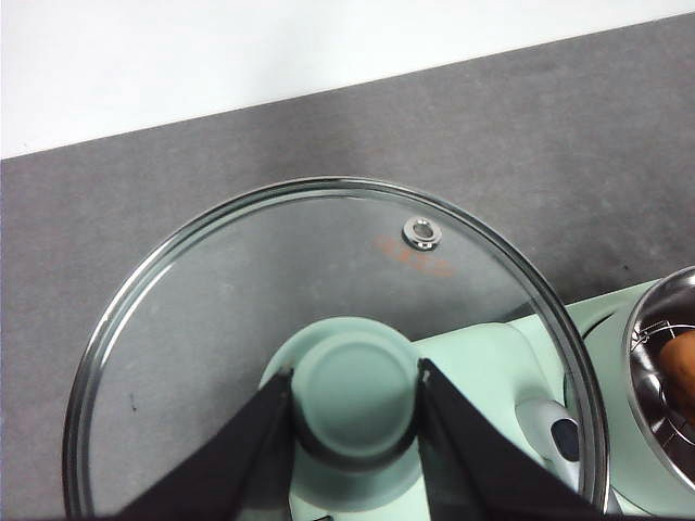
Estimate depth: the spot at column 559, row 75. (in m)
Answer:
~0.569 metres
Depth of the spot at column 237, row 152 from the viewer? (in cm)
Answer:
~51.8 centimetres
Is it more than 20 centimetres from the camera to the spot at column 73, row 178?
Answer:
yes
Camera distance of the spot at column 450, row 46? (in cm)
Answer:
~54.8 centimetres
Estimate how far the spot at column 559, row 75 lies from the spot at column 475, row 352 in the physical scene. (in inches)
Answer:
~15.2 inches
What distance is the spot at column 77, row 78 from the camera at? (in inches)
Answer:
~17.4 inches
